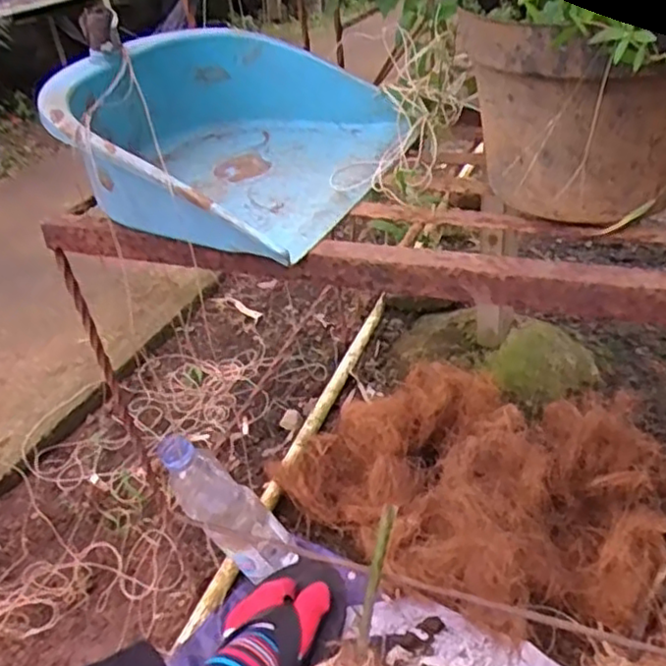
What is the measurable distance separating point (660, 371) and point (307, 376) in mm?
535

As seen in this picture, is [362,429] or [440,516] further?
[362,429]

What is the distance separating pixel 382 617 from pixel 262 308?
687 millimetres

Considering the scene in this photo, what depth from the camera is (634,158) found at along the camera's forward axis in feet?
1.297

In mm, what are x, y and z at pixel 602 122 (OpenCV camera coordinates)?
(150, -117, 380)

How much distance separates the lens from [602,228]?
42.8 cm

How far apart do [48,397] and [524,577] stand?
769 millimetres

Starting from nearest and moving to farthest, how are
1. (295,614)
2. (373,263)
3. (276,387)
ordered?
(373,263) → (295,614) → (276,387)

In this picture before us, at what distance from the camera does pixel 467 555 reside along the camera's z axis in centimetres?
71.0

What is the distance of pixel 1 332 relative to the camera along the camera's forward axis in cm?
126.1

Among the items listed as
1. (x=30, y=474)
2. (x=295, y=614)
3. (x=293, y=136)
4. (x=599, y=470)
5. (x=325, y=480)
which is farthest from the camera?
(x=30, y=474)

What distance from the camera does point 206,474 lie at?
2.334 feet

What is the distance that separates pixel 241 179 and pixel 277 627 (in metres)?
0.431

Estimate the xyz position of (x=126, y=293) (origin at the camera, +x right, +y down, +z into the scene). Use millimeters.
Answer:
(-415, -80, 1370)

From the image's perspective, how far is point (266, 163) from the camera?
56.7 cm

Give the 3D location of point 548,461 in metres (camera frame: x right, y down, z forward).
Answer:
(0.247, 0.147, 0.782)

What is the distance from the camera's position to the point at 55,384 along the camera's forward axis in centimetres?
112.1

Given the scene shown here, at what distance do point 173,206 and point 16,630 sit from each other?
605 millimetres

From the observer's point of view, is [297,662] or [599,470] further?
[599,470]

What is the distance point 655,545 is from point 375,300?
62.4cm

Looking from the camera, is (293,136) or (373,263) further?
(293,136)

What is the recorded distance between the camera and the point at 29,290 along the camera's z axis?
1.322 m

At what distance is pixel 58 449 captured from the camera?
1.021m
